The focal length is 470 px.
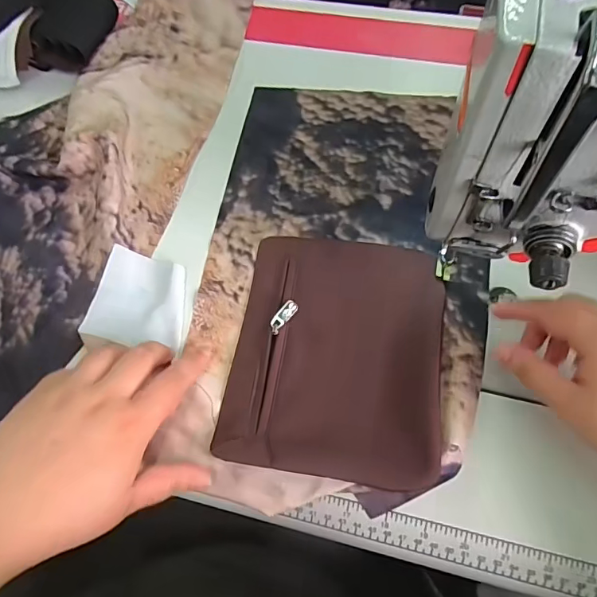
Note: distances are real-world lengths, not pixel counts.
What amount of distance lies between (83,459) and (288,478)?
12.7cm

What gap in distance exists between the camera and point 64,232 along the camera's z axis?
40.2 centimetres

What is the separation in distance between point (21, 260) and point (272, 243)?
21.3cm

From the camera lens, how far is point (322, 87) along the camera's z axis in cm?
49.0

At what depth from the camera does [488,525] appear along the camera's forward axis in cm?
30.0

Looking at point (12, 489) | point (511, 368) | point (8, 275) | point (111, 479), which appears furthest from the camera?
point (8, 275)

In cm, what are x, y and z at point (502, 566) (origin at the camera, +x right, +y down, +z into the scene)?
(13.0, 17.1, 29.8)

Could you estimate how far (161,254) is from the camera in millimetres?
397

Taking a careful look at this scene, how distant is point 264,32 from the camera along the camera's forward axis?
0.53 meters

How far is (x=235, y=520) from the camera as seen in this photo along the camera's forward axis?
1.321 ft

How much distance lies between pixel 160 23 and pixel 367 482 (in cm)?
52.3

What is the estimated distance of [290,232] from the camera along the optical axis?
0.40 meters

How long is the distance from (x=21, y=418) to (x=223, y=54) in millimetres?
419

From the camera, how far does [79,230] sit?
0.41 meters

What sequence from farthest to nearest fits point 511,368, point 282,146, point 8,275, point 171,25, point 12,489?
1. point 171,25
2. point 282,146
3. point 8,275
4. point 511,368
5. point 12,489

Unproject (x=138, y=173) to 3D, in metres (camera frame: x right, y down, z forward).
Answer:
(-0.150, -0.117, 0.436)

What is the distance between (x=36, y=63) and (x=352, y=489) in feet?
1.73

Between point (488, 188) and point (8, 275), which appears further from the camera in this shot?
point (8, 275)

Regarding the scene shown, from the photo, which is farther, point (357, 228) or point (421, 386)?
point (357, 228)

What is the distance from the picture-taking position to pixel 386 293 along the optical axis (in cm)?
35.7

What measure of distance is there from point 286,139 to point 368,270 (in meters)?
0.17

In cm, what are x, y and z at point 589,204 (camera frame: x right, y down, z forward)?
(13.7, -4.4, 21.9)

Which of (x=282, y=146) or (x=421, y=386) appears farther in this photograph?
(x=282, y=146)
